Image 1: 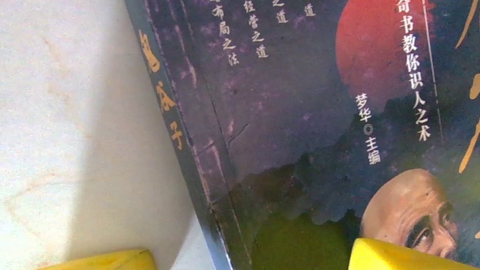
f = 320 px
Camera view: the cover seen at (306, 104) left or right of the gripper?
Right
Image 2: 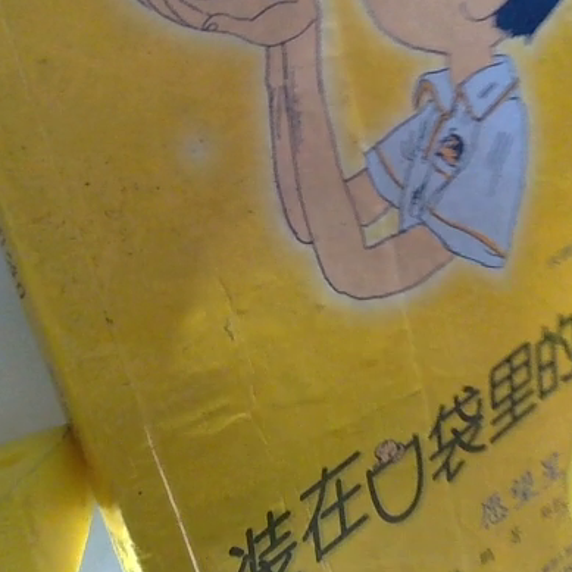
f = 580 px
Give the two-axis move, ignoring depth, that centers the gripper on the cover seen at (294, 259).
Left by 0.7cm / up by 2.8cm
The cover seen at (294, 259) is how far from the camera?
9.6cm
